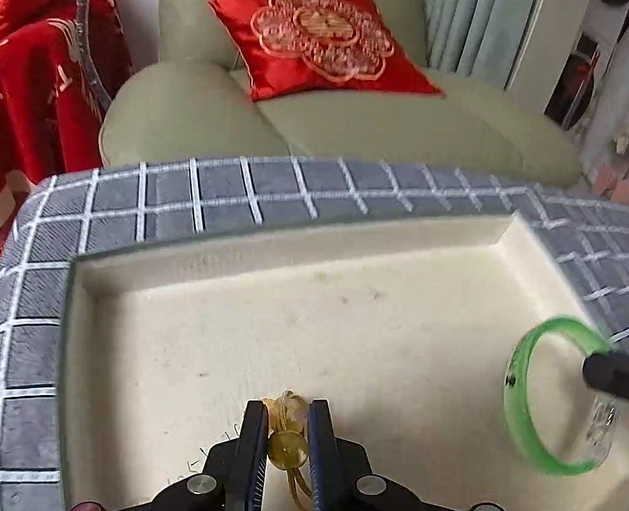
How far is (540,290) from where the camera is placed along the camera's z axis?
0.24m

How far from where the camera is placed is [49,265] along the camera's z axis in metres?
0.19

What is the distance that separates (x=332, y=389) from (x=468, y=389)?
0.07 metres

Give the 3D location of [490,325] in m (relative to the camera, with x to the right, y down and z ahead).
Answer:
(0.110, 0.040, 0.215)

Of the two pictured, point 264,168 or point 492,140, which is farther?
point 492,140

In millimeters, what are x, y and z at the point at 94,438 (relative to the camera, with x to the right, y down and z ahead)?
(-94, 75, 126)

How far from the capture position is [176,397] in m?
0.15

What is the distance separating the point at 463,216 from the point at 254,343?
159mm

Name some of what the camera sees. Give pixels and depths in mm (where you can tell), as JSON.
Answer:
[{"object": "yellow bead bracelet", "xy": [285, 442]}, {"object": "tray", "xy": [138, 271], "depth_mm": 180}]

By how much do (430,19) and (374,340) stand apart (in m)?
1.26

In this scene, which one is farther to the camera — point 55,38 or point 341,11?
point 341,11

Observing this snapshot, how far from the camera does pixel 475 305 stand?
223 millimetres

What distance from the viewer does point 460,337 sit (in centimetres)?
20.3

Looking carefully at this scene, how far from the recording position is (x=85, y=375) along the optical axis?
0.462 feet

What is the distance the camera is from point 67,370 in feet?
0.41

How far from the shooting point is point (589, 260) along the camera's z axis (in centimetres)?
29.8

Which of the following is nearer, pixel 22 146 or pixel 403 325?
pixel 403 325

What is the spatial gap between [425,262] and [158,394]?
7.04 inches
